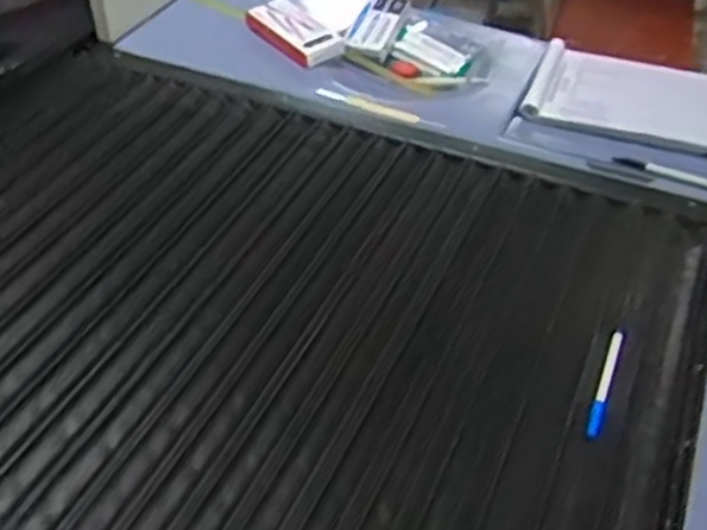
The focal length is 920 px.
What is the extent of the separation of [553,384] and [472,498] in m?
0.170

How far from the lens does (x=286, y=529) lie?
2.518 feet

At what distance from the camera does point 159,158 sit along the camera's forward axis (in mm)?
1188

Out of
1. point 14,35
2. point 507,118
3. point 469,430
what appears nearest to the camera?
point 469,430

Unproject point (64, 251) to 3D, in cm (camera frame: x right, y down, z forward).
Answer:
(-32.9, -1.6, 104.1)

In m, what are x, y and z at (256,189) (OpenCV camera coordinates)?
(-0.123, -0.095, 1.158)

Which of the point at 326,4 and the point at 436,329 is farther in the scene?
the point at 326,4

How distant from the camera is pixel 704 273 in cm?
105.6

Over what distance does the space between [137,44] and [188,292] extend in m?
0.518

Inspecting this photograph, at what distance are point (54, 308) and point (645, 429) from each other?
1.996 ft

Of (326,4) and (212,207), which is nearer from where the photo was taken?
(212,207)

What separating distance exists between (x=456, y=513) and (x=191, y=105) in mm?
716

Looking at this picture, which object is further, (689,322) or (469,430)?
(689,322)

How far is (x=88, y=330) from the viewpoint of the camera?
3.093 ft

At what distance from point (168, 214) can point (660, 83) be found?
2.356ft

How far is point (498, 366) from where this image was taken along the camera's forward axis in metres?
0.930

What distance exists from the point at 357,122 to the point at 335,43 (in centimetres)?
19.7

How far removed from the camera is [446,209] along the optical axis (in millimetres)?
1174

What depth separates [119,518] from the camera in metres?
0.759

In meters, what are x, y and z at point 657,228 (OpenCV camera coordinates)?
(0.364, -0.043, 1.108)

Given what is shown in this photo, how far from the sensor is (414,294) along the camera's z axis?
3.388 ft

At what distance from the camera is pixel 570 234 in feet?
3.620

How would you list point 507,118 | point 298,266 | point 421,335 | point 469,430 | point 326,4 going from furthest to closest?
1. point 326,4
2. point 507,118
3. point 298,266
4. point 421,335
5. point 469,430
